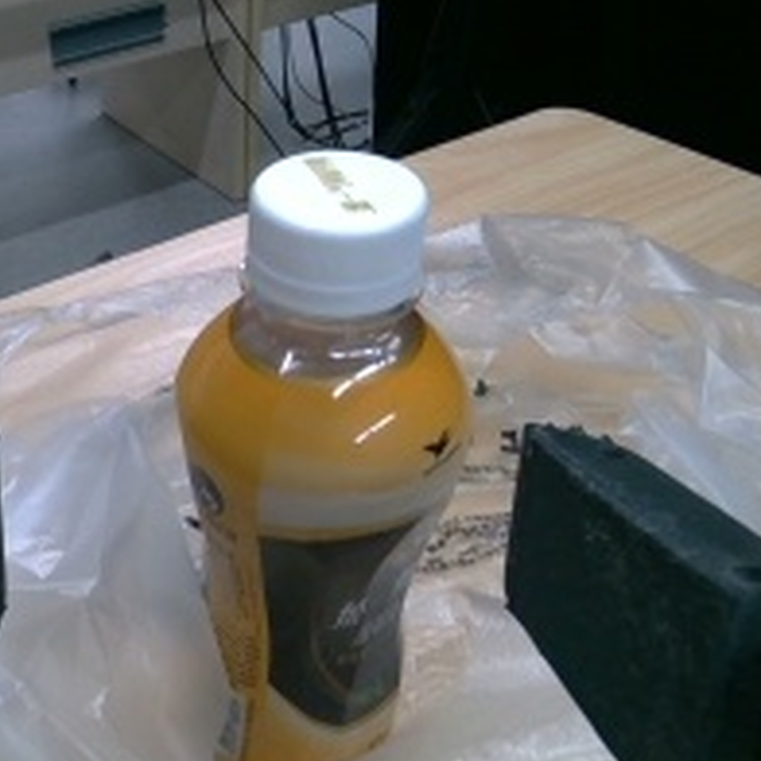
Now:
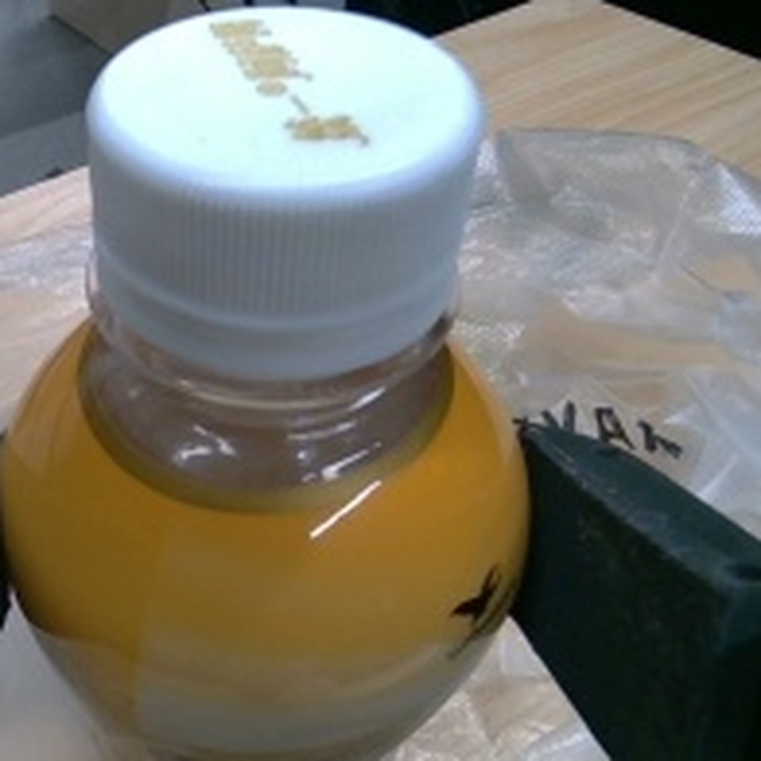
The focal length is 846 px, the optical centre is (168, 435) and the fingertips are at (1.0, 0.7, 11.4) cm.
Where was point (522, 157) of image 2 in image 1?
[500, 233]
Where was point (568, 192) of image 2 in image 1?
[534, 258]
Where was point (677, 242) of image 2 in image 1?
[613, 294]
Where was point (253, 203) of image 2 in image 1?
[324, 235]
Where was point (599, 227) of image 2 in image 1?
[557, 283]
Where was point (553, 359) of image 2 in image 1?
[538, 392]
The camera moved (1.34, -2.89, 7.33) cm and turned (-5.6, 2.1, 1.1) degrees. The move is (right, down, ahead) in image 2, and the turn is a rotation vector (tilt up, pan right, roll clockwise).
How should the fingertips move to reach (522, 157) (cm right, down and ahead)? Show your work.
In image 1: (500, 233)
Lens distortion: small
Corrected for the turn = (500, 233) rotated by (5.6, -2.1, -1.1) degrees = (469, 140)
Disparity in x = 469 − 522 = -53 px
Pixels from centre = 469 − 168 = 301 px
Depth = (focal length × move right − pixels from centre × move ahead) ÷ disparity = (846 × 1.34 − 301 × 7.33) ÷ (-53) = (1133.64 − 2206.33) ÷ (-53) = -1072.69 ÷ (-53) = 20.2 cm
Right of the camera = (x − centre x) × depth ÷ focal length = (522 − 168) × 20.2 ÷ 846 = 8.5 cm
Down from the camera = (y − centre y) × depth ÷ focal length = (157 − 435) × 20.2 ÷ 846 = -6.6 cm
Offset = (right, down, depth) − fingertips = (8.5, -6.6, 20.2) − (1.0, 0.7, 11.4) = (7.5, -7.3, 8.8) cm
Between the fingers? no
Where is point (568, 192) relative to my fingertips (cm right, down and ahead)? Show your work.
In image 1: (534, 258)
Lens distortion: small
Corrected for the turn = (534, 258) rotated by (5.6, -2.1, -1.1) degrees = (502, 166)
Disparity in x = 502 − 568 = -66 px
Pixels from centre = 502 − 168 = 334 px
Depth = (focal length × move right − pixels from centre × move ahead) ÷ disparity = (846 × 1.34 − 334 × 7.33) ÷ (-66) = (1133.64 − 2448.22) ÷ (-66) = -1314.58 ÷ (-66) = 19.9 cm
Right of the camera = (x − centre x) × depth ÷ focal length = (568 − 168) × 19.9 ÷ 846 = 9.4 cm
Down from the camera = (y − centre y) × depth ÷ focal length = (192 − 435) × 19.9 ÷ 846 = -5.7 cm
Offset = (right, down, depth) − fingertips = (9.4, -5.7, 19.9) − (1.0, 0.7, 11.4) = (8.4, -6.4, 8.5) cm
Between the fingers? no
